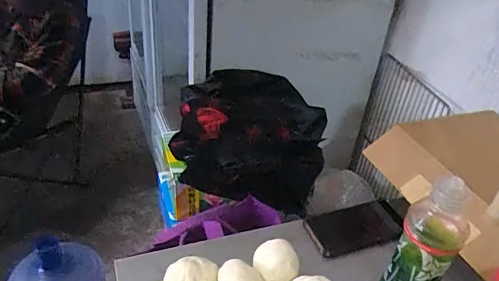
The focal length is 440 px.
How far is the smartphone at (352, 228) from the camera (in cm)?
72.1
